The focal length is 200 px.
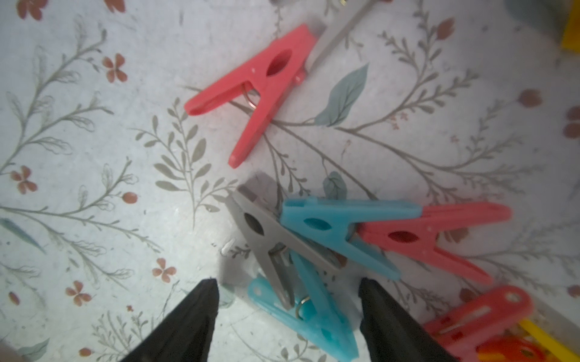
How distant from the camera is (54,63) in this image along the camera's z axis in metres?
0.09

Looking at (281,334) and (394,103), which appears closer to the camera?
(394,103)

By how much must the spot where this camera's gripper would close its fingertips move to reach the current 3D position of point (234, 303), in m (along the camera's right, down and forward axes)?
(-0.028, 0.010, 0.010)

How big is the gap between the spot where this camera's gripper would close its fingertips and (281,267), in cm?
1.1

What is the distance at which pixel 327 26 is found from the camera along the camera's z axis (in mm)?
82

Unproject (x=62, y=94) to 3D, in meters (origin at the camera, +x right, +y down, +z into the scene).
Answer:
(-0.106, -0.037, 0.096)

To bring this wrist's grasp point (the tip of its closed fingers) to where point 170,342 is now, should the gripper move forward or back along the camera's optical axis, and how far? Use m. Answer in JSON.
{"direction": "back", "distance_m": 0.030}

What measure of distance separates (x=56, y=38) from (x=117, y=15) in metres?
0.03

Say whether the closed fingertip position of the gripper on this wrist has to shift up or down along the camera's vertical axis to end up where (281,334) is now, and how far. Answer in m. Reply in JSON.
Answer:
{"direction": "down", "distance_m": 0.026}

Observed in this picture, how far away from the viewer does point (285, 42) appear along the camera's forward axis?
0.07 metres

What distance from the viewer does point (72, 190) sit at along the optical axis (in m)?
0.10

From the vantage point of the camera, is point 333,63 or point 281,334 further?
point 281,334

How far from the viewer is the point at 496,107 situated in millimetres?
81

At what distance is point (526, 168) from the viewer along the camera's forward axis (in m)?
0.08

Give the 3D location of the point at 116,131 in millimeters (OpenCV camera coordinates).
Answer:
(-81, -21, 96)

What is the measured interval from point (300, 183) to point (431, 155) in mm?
56

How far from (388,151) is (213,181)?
80 mm

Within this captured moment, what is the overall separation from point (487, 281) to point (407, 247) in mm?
36

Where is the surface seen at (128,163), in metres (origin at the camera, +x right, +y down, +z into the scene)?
(-0.077, -0.006, 0.098)

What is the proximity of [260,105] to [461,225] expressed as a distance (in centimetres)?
8.8

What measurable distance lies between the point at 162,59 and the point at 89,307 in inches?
5.19

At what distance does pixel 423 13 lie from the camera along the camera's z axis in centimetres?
7.8

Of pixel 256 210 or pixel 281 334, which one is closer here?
pixel 256 210

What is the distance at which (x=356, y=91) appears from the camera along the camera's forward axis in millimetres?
84

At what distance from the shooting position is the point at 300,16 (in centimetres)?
8.2
